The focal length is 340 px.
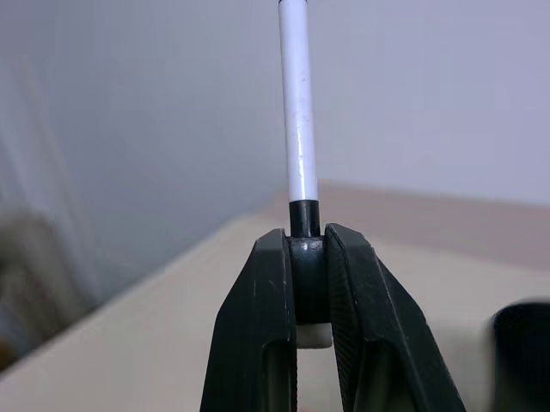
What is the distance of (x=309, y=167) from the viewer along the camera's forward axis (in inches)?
3.98

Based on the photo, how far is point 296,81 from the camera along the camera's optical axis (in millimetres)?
103

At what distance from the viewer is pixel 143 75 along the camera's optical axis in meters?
0.797

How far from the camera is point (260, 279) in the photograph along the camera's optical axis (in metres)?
0.070

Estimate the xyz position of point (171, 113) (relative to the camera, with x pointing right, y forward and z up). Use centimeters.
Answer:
(-24.7, 80.2, 22.2)

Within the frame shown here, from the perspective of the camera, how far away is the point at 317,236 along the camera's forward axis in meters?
0.095

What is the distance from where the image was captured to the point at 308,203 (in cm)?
9.8

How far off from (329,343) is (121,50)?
0.899m

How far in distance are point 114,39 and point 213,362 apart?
923 millimetres

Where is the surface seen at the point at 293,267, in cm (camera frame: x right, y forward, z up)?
(0.5, 9.1, -1.6)

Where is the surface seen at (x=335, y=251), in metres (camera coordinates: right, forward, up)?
(0.014, 0.080, -0.011)

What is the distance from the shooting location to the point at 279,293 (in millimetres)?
66

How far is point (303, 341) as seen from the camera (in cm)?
8.9

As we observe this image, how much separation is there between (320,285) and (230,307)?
0.031m

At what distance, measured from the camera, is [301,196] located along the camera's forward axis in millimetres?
99

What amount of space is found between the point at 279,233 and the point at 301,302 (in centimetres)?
1.9

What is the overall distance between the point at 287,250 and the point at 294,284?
1.3cm
